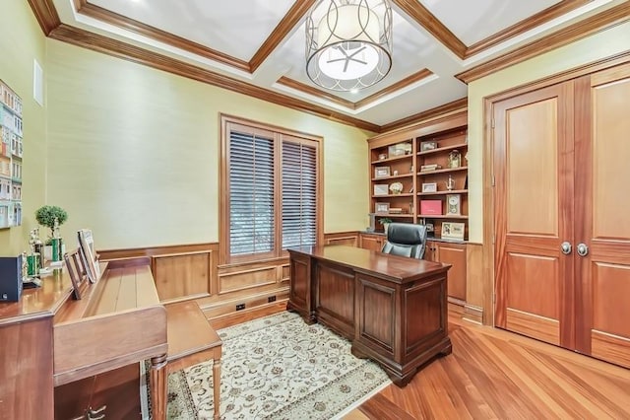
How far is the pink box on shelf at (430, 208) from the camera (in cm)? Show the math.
Opposite edges: (420, 207), (442, 207)
Actual size ≈ 33.7 cm
Size in pixels = 442 - 420 = 22 px
Focal length ≈ 270 px
Distance from the camera = focal length × actual size / size in pixels = 270 × 33.7 / 22 = 413.6 cm
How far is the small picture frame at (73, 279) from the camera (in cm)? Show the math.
Opposite edges: (67, 253), (77, 300)
Actual size ≈ 23.7 cm
Size in pixels = √((77 - 67)² + (300 - 253)²) = 48 px
Distance from the camera = focal length × actual size / size in pixels = 270 × 23.7 / 48 = 133.3 cm
